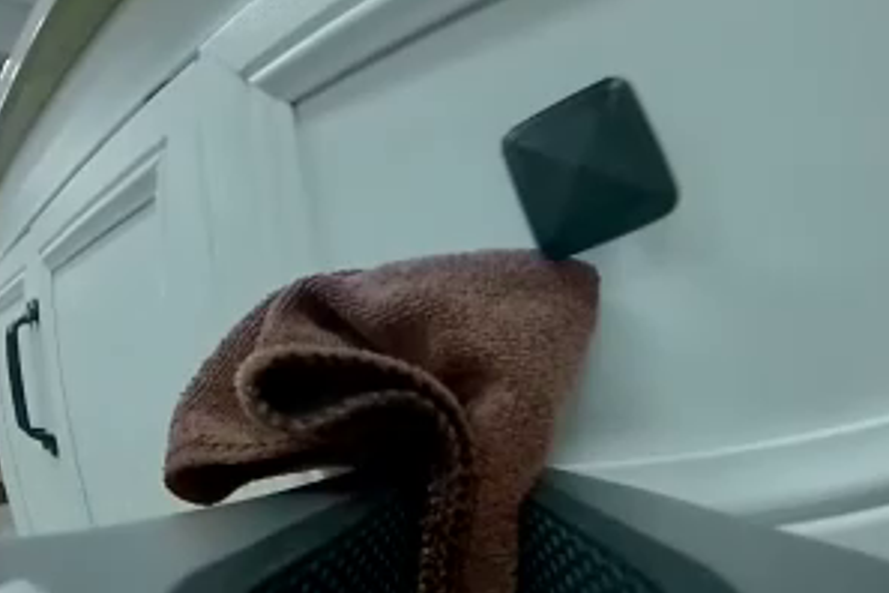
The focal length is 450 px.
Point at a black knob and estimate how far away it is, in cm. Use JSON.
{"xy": [588, 169], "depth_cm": 8.8}
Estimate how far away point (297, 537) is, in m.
0.065
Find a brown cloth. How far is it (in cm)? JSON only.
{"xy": [405, 393], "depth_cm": 8.3}
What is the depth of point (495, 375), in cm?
9.2
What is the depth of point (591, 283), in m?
0.102
